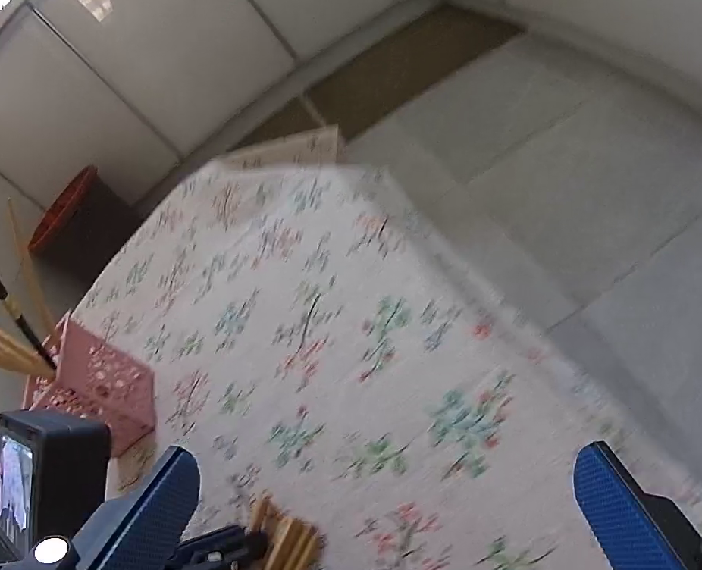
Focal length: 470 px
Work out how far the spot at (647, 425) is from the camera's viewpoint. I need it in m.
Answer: 0.381
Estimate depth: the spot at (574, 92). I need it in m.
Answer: 0.685
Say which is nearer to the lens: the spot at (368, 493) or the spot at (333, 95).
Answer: spot at (368, 493)
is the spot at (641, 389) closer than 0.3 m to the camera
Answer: no
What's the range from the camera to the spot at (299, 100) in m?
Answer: 1.209
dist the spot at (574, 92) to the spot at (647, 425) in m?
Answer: 0.568
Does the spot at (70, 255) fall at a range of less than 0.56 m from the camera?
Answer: no
